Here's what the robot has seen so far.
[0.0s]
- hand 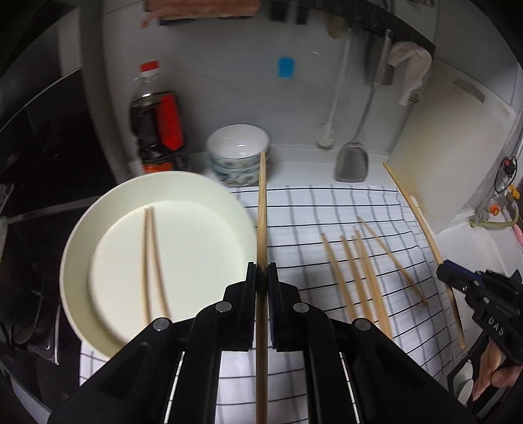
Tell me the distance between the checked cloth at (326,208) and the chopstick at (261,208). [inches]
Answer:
About 10.3 inches.
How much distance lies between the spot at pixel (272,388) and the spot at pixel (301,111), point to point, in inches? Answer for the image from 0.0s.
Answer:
About 19.9 inches.
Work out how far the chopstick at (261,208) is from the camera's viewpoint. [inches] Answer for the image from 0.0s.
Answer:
About 6.0 inches.
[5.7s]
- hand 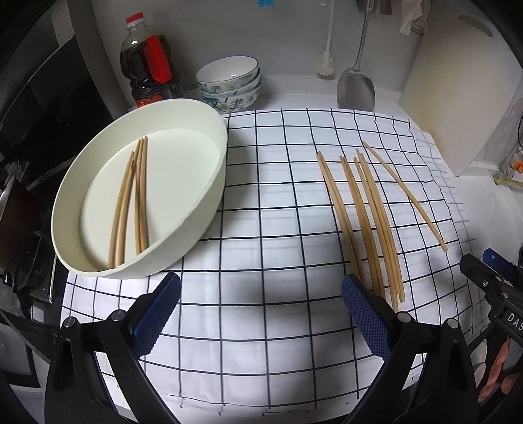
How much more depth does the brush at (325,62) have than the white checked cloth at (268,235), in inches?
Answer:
About 3.3 inches.
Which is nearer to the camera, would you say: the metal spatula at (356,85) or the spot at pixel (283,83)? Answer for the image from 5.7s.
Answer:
The metal spatula at (356,85).
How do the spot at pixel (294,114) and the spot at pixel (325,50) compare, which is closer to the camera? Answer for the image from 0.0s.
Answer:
The spot at pixel (325,50).
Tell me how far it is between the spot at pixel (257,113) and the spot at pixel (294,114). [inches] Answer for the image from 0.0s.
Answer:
About 3.3 inches.
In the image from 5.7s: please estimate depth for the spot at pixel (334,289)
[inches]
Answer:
About 8.1 inches.
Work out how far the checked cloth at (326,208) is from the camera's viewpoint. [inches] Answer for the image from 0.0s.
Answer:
About 15.0 inches.
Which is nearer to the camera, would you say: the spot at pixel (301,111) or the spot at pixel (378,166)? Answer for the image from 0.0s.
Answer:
The spot at pixel (301,111).
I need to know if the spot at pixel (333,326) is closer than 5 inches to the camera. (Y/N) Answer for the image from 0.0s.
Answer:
Y.
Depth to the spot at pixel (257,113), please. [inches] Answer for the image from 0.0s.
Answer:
About 15.3 inches.
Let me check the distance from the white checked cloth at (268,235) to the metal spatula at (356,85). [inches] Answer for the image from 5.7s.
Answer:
About 13.8 inches.
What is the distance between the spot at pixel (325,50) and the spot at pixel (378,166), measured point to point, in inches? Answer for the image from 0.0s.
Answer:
About 15.2 inches.
